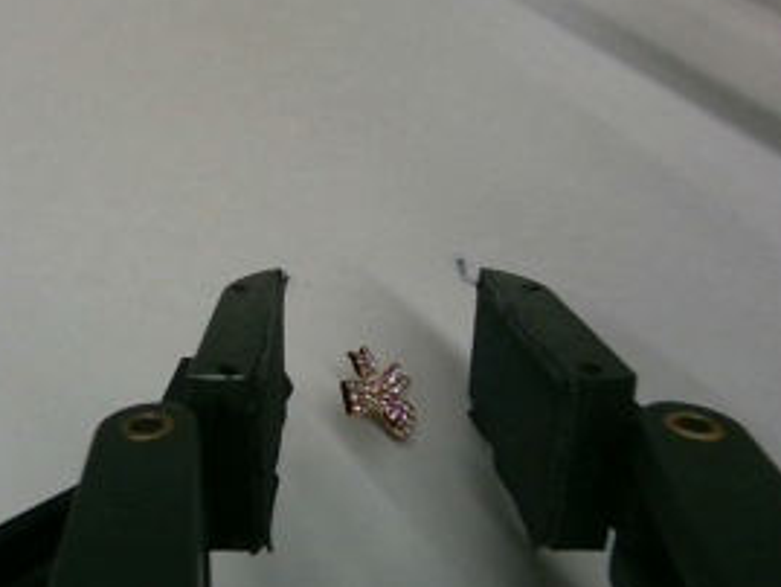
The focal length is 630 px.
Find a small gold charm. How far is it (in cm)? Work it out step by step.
Pixel: (378, 393)
Edges: (366, 416), (393, 364)
Span in the image = √((393 − 366)² + (416 − 364)²) = 59 px
Actual span ≈ 1.1 cm
Depth = focal length × actual span ÷ span in the image = 630 × 1.1 ÷ 59 = 11.7 cm
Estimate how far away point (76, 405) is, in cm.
12.9
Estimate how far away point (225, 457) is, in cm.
7.2
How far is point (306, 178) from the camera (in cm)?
14.9
